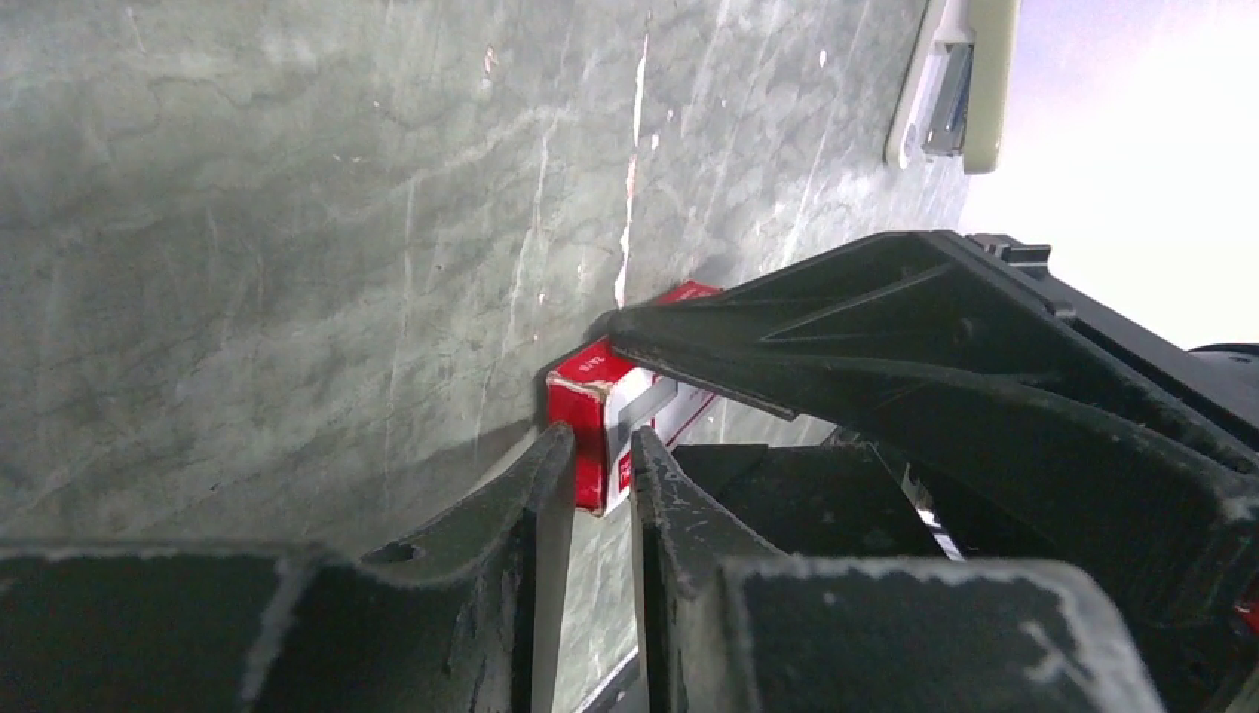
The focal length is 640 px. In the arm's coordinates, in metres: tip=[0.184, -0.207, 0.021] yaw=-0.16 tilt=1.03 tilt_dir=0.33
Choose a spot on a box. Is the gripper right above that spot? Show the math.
Box: at (609, 397)
Where the gripper would land: (601, 435)
Offset right in the picture ≈ 0.002 m
Offset up in the picture ≈ 0.009 m
Picture right, in the arm's axes = (cos(yaw), sin(yaw)) = (cos(-0.16), sin(-0.16)) = (0.987, -0.159)
Picture up, in the arm's axes = (-sin(yaw), cos(yaw)) = (0.159, 0.987)
Move = offset right × picture right + offset up × picture up = 0.002 × (0.987, -0.159) + 0.009 × (0.159, 0.987) = (0.003, 0.009) m
Goal = tip + move = (0.184, -0.207) + (0.003, 0.009) = (0.187, -0.198) m
Length of the move = √(0.003² + 0.009²) = 0.009 m
Lined up (within 0.02 m)? 0.009 < 0.02, so yes
